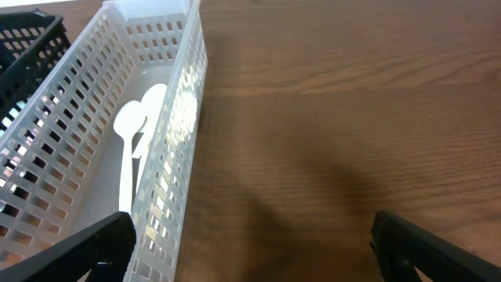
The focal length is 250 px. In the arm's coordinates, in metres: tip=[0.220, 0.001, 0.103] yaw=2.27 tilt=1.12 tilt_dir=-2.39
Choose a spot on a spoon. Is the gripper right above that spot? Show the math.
Spoon: pixel (129, 120)
Spot straight below the gripper: below the image
Error right in the image ~ -0.151 m
Error up in the image ~ 0.169 m
Image right, in the arm's axes = (cos(yaw), sin(yaw)) = (cos(2.27), sin(2.27)) = (-0.644, 0.765)
Image up, in the arm's axes = (-sin(yaw), cos(yaw)) = (-0.765, -0.644)
Move = error right * image right + error up * image up = -0.151 * (-0.644, 0.765) + 0.169 * (-0.765, -0.644) = (-0.032, -0.224) m
New position = tip + move = (0.220, 0.001) + (-0.032, -0.224) = (0.188, -0.223) m
Length of the move = sqrt((-0.032)**2 + (-0.224)**2) = 0.226 m
Lined up (within 0.02 m)? 0.226 >= 0.02, so no
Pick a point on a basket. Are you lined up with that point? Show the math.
Basket: pixel (136, 50)
Spot straight below the gripper: below the image
Error right in the image ~ -0.165 m
Error up in the image ~ 0.279 m
Image right, in the arm's axes = (cos(yaw), sin(yaw)) = (cos(2.27), sin(2.27)) = (-0.644, 0.765)
Image up, in the arm's axes = (-sin(yaw), cos(yaw)) = (-0.765, -0.644)
Move = error right * image right + error up * image up = -0.165 * (-0.644, 0.765) + 0.279 * (-0.765, -0.644) = (-0.107, -0.306) m
New position = tip + move = (0.220, 0.001) + (-0.107, -0.306) = (0.113, -0.305) m
Length of the move = sqrt((-0.107)**2 + (-0.306)**2) = 0.324 m
Lined up (within 0.02 m)? 0.324 >= 0.02, so no
